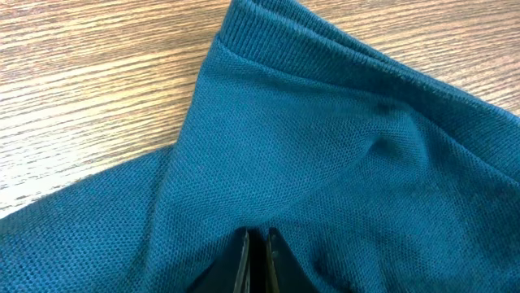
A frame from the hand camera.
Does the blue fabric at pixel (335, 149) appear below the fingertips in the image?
No.
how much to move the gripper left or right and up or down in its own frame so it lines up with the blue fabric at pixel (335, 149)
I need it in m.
Shift 0.030 m right and 0.027 m up.
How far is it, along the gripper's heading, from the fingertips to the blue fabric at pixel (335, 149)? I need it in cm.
About 2.0 cm, forward only.
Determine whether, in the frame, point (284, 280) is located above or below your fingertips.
Point (284, 280) appears below the fingertips in the frame.
